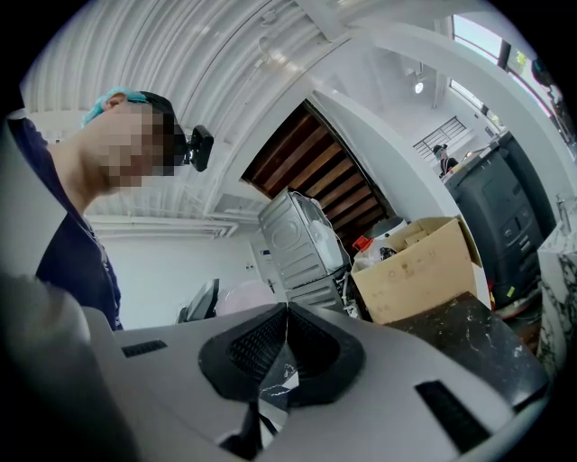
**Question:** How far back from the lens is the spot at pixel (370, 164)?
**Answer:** ~58.5 inches

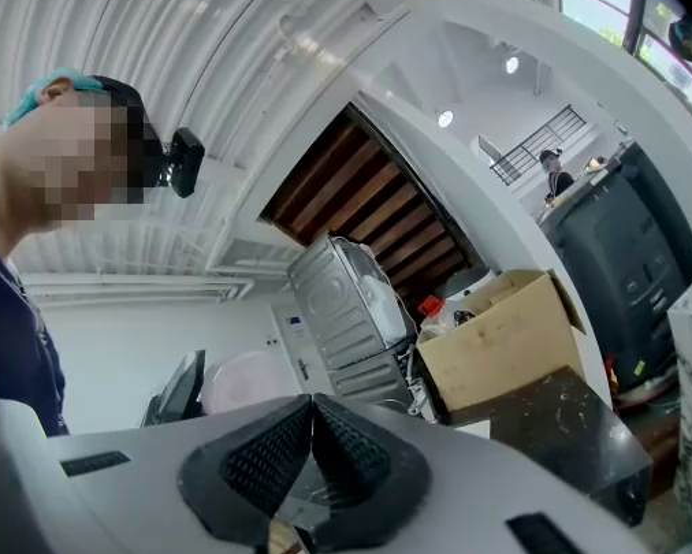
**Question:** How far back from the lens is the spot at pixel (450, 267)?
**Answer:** ~95.1 inches

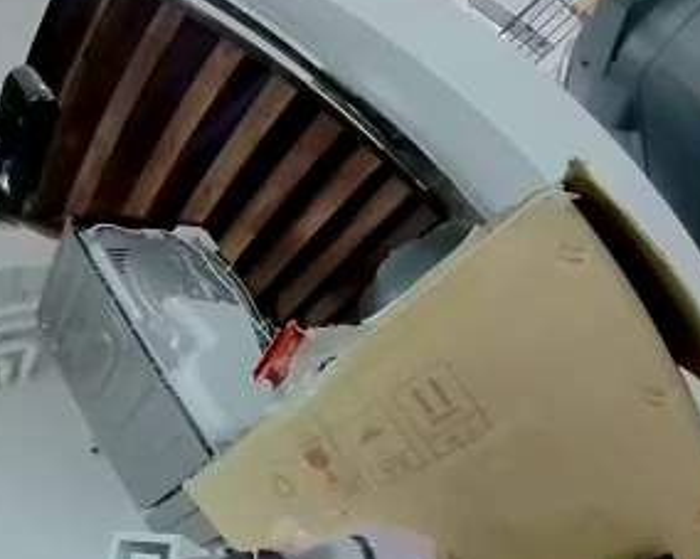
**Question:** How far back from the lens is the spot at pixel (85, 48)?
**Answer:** ~43.6 inches

